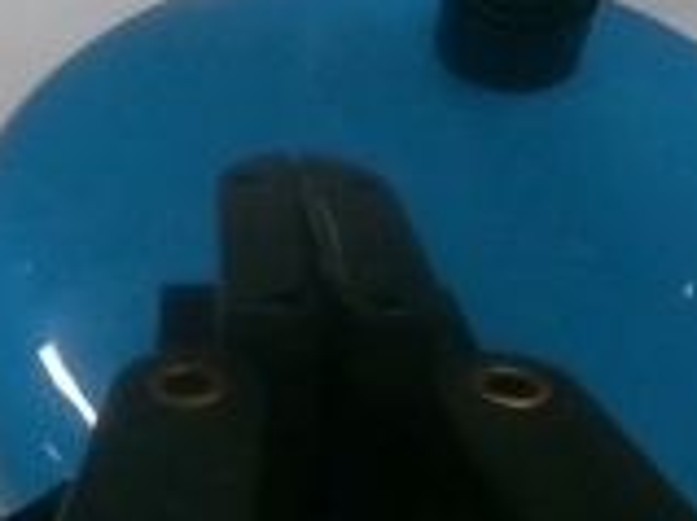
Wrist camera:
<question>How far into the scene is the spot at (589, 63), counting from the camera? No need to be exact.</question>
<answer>approx. 16 centimetres</answer>
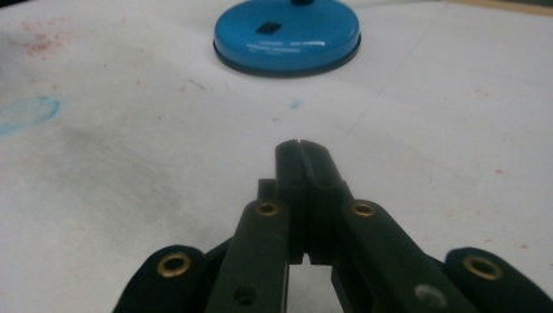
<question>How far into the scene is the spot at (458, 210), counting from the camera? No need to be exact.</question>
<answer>approx. 14 centimetres</answer>
